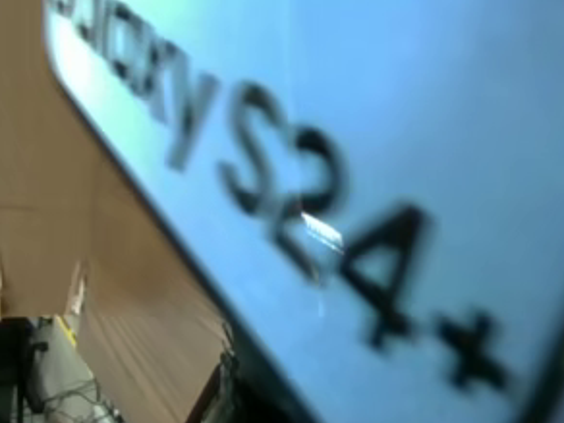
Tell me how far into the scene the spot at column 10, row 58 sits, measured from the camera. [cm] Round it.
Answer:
The depth is 76 cm.
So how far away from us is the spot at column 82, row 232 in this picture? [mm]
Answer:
About 863 mm from the camera.
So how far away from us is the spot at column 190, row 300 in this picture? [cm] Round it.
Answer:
63 cm, roughly.
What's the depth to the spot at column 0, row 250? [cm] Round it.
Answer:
82 cm or so.
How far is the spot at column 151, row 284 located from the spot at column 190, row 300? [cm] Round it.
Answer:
approx 9 cm
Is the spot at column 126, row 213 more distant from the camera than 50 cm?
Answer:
Yes.
